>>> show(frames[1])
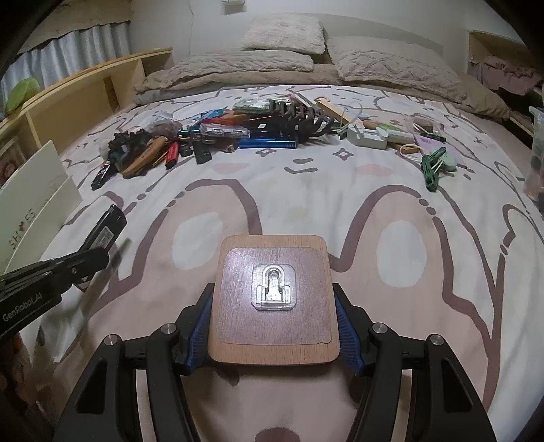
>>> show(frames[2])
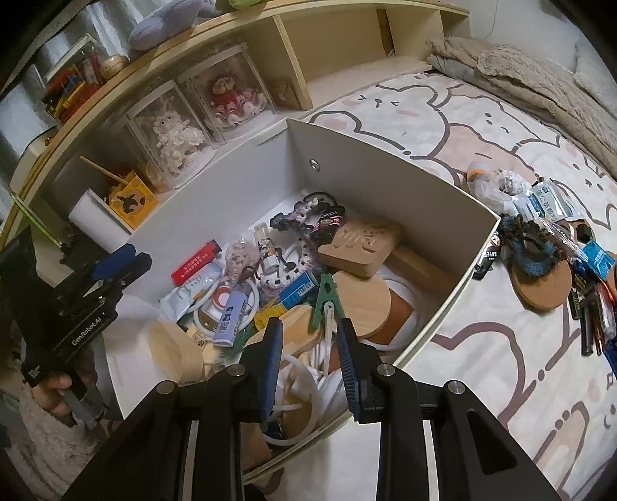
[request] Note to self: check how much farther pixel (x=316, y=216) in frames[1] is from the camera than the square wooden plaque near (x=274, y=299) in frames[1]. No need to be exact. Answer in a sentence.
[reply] Along the optical axis, pixel (x=316, y=216) in frames[1] is offset behind the square wooden plaque near (x=274, y=299) in frames[1] by 7 centimeters.
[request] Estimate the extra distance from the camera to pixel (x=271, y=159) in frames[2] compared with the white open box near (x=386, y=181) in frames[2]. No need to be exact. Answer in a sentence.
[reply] The additional distance from the camera to pixel (x=271, y=159) in frames[2], beyond the white open box near (x=386, y=181) in frames[2], is 8 centimeters.
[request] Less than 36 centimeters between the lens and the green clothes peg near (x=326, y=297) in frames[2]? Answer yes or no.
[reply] yes
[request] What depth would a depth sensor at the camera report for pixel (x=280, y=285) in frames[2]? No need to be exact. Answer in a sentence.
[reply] From where the picture was taken, pixel (x=280, y=285) in frames[2] is about 24 centimeters away.
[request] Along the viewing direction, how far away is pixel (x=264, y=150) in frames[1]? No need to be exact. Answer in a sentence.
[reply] The distance from the camera to pixel (x=264, y=150) in frames[1] is 26 centimeters.
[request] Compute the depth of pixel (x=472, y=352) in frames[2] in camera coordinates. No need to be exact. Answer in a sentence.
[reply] From where the picture was taken, pixel (x=472, y=352) in frames[2] is about 19 centimeters away.
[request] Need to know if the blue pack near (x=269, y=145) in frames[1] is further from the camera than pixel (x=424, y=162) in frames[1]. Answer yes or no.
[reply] yes
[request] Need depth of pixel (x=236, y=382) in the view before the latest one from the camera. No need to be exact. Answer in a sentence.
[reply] Pixel (x=236, y=382) in the view before the latest one lies at roughly 9 centimeters from the camera.
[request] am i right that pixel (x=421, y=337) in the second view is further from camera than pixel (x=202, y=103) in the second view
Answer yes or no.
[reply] no
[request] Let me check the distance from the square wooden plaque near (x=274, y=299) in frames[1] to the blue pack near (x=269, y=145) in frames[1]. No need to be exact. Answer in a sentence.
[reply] The distance of the square wooden plaque near (x=274, y=299) in frames[1] from the blue pack near (x=269, y=145) in frames[1] is about 23 centimeters.
